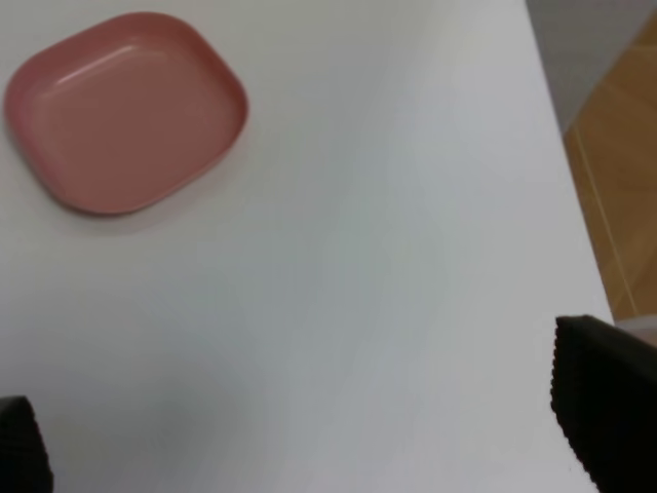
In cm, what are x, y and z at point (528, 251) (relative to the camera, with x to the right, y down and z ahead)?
(12.6, 0.2, 40.2)

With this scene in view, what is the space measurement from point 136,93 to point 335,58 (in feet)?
0.48

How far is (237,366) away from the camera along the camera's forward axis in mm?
358

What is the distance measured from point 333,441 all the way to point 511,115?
263 millimetres

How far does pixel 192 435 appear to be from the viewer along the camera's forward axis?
341 millimetres

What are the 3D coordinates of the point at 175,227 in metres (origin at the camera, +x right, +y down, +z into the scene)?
(-0.098, -0.012, 0.395)

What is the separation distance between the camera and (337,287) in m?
0.38

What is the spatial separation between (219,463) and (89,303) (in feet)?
0.40

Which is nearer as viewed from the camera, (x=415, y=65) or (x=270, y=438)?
(x=270, y=438)

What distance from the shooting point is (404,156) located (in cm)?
43.1

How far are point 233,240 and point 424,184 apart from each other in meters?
0.13

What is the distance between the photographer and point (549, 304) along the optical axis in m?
0.39

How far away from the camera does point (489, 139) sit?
44.2 cm

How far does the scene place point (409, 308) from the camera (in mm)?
379

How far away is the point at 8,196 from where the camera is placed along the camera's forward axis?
0.40 m

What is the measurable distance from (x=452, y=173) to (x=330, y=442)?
0.20 metres

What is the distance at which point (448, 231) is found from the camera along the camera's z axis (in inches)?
15.96

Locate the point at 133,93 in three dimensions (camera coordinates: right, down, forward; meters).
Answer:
(-0.138, -0.107, 0.440)

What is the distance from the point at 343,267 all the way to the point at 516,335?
111 millimetres
